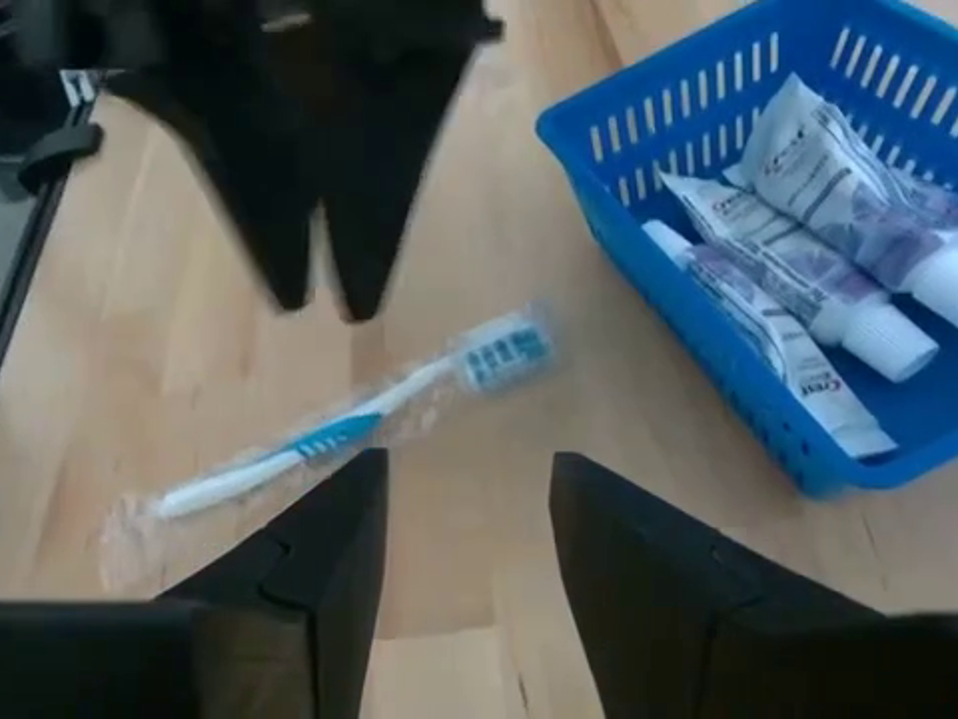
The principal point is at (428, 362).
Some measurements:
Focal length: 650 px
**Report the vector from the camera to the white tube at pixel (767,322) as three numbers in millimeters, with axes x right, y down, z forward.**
(103, -12, 191)

